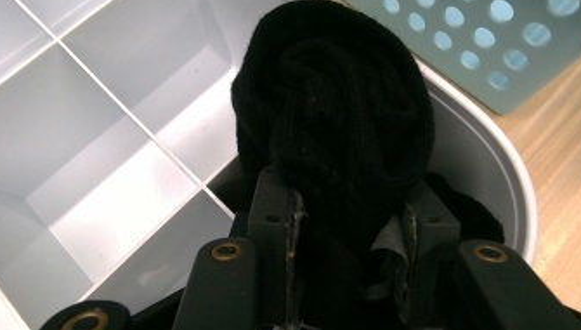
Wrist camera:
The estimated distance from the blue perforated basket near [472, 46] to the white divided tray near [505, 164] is 0.087 meters.
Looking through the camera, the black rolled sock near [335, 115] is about 0.079 meters away.
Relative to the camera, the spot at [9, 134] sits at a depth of 0.148 meters.
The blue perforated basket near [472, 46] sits 0.157 meters from the camera.
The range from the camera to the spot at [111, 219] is 0.172 meters.
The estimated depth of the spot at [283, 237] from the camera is 0.072 meters.
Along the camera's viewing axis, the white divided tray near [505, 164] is 0.091 meters out.
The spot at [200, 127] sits 0.184 meters from the camera.
